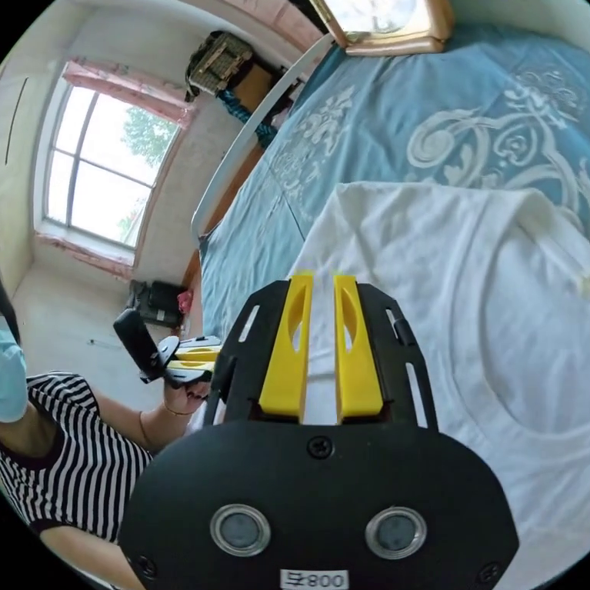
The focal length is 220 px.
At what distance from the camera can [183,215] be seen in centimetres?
325.9

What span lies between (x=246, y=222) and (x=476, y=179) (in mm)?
606

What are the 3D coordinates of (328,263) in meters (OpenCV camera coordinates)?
(0.049, -0.047, 0.319)

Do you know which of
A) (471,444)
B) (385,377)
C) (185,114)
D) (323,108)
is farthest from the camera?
(185,114)

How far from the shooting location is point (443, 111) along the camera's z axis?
19.1cm

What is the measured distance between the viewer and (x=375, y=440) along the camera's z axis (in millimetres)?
46

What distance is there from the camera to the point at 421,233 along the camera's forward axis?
21.4cm

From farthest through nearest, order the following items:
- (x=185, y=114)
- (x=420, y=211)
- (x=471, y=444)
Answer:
1. (x=185, y=114)
2. (x=420, y=211)
3. (x=471, y=444)

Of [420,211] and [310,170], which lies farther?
[310,170]

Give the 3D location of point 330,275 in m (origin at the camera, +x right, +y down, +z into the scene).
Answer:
(0.051, -0.029, 0.309)

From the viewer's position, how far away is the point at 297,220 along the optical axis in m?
0.422

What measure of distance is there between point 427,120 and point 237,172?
3.418 m

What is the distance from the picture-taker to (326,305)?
0.989 ft

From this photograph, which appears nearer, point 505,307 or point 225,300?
point 505,307

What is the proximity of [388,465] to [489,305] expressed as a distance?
0.189m

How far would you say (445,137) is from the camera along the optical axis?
0.627ft

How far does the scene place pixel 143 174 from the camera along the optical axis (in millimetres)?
2716

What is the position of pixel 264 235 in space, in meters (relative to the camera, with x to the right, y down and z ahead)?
(-0.080, -0.149, 0.527)

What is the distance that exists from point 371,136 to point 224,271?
571 millimetres

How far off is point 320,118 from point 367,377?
0.629 m

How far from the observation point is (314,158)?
43.0cm

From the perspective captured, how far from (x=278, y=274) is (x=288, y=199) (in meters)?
0.183

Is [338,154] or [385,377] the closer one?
[385,377]
